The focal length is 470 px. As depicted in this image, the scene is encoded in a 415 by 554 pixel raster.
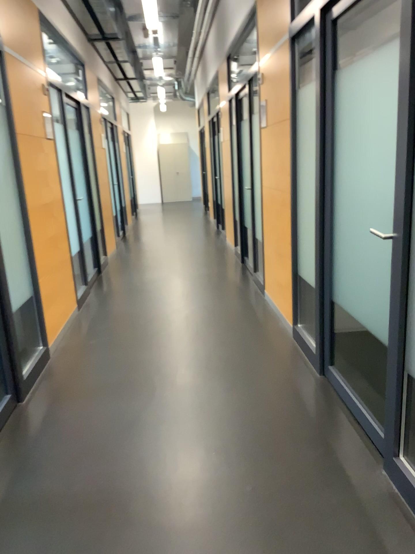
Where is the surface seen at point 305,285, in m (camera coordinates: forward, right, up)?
(3.26, 0.68, -0.07)

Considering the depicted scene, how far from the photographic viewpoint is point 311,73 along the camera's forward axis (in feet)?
8.43

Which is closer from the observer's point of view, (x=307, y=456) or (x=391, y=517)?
(x=391, y=517)

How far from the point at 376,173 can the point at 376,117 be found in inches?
8.8

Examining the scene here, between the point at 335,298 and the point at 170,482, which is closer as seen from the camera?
the point at 170,482

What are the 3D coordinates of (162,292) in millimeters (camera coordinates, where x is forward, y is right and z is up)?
(4875, -485, -176)

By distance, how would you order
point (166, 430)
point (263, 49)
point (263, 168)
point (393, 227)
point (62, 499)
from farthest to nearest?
point (263, 168) > point (263, 49) > point (166, 430) > point (62, 499) > point (393, 227)

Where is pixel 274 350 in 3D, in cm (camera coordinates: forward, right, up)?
(330, 47, -53)

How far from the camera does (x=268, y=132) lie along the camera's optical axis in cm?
360

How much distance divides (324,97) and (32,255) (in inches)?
82.0

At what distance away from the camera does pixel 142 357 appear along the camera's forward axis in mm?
3318

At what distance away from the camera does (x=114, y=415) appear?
2561 mm

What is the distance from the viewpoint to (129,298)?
4738mm

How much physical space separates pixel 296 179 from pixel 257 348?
3.98 feet

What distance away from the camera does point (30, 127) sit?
347 centimetres

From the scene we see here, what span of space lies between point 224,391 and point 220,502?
35.9 inches

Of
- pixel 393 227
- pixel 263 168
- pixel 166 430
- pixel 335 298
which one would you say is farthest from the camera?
pixel 263 168

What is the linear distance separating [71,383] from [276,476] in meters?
1.53

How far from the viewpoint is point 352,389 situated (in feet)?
8.44

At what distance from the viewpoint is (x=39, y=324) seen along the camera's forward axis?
10.3 feet

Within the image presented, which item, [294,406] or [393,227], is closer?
[393,227]

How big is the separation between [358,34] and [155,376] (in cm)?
274

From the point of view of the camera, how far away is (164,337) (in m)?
3.66
